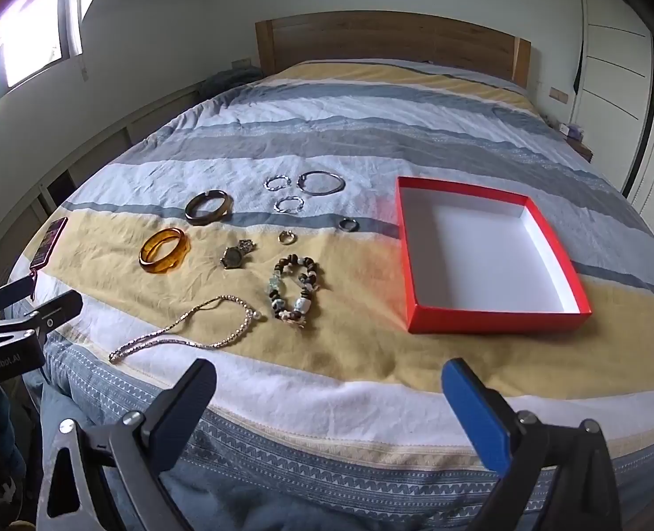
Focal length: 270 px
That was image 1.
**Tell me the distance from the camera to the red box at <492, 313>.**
183mm

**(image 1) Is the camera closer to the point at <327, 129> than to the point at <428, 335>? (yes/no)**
no

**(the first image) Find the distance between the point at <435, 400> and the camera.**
174mm

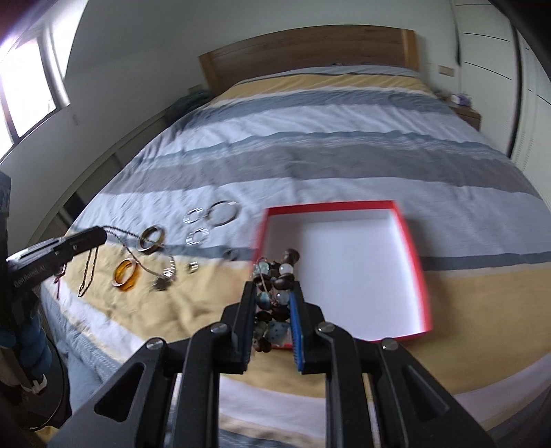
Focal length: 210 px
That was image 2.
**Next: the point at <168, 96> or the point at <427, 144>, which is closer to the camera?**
the point at <427, 144>

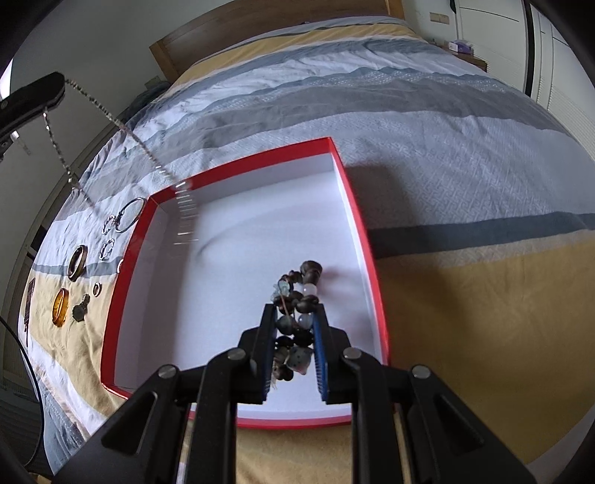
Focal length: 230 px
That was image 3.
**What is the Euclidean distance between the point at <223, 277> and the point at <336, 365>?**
131mm

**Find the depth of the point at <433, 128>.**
203mm

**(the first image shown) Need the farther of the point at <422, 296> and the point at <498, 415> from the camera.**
the point at <422, 296>

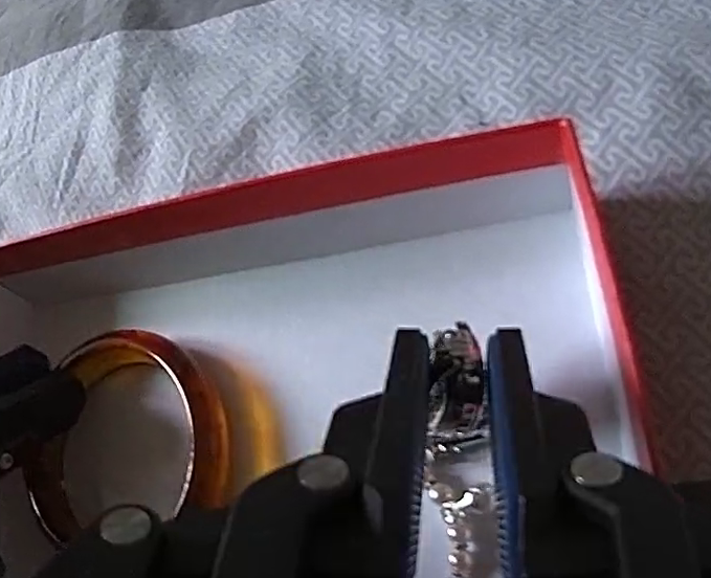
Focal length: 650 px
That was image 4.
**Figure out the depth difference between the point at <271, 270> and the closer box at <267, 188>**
28mm

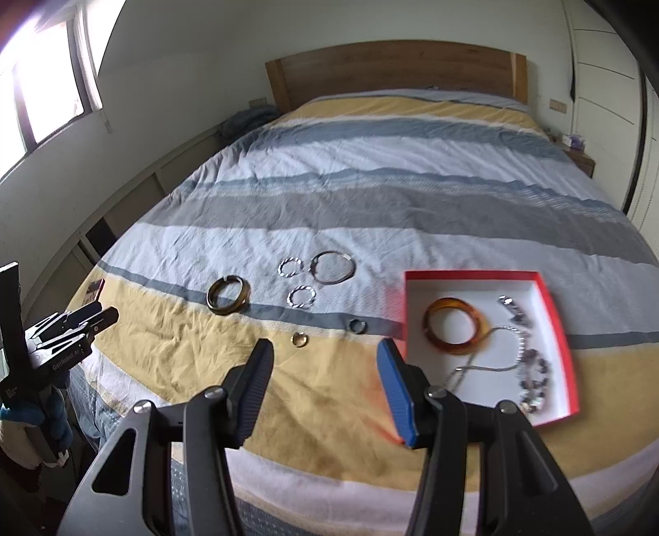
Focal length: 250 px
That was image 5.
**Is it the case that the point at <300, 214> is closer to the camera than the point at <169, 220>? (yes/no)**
yes

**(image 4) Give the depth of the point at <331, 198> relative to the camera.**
162mm

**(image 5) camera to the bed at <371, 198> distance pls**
501mm

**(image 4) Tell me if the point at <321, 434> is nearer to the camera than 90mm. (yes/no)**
no

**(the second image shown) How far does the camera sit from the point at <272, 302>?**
104mm

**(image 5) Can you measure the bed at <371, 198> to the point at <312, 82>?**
1528mm

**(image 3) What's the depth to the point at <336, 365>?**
71mm

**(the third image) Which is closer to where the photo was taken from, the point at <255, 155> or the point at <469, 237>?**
the point at <469, 237>

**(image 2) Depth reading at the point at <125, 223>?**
483mm

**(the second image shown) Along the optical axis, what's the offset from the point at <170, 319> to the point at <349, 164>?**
158mm

